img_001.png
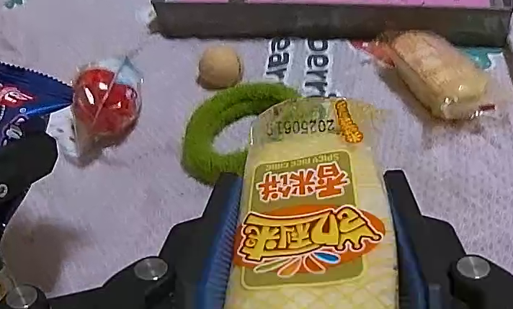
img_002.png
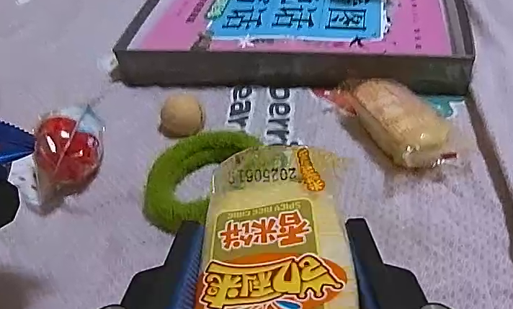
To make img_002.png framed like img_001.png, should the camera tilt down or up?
down
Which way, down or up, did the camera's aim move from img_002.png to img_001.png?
down
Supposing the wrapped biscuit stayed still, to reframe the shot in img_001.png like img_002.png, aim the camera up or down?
up
